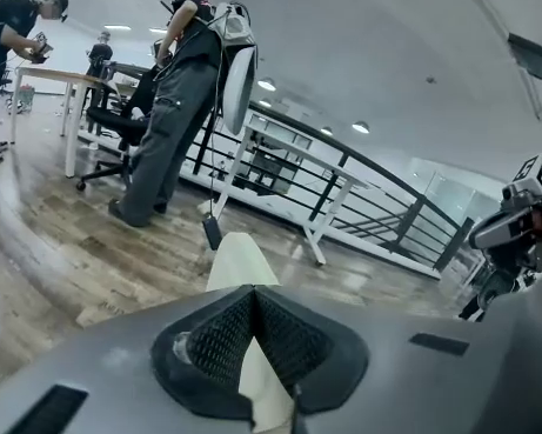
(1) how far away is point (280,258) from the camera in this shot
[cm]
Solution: Approximately 134.1 centimetres.
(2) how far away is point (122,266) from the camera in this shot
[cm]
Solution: Approximately 63.9 centimetres.
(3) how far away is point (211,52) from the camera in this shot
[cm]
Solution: Approximately 60.2 centimetres.
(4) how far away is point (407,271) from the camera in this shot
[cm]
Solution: Approximately 234.4 centimetres.
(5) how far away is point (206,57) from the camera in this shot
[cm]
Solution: Approximately 60.3 centimetres.
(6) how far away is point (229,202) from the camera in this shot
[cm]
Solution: Approximately 178.0 centimetres.
